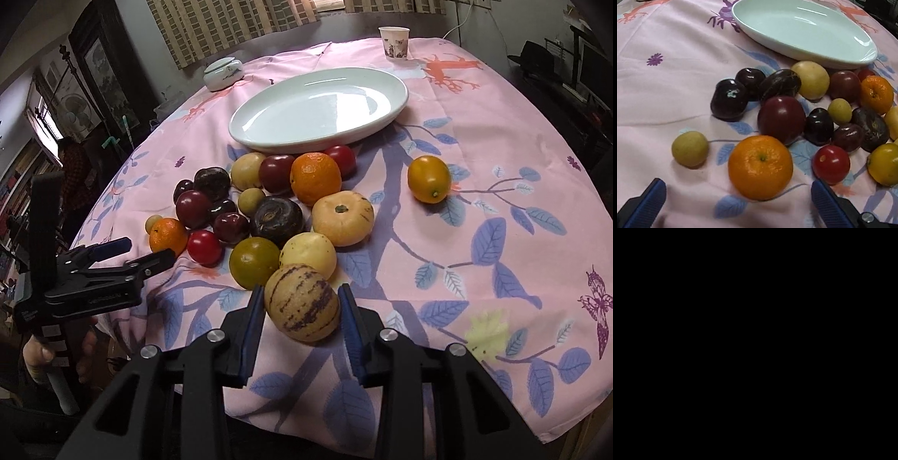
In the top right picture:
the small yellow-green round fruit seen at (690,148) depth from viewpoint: 12 cm
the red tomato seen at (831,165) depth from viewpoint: 12 cm
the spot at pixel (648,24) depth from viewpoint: 28 cm
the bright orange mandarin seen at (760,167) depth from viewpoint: 11 cm
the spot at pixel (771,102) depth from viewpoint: 14 cm
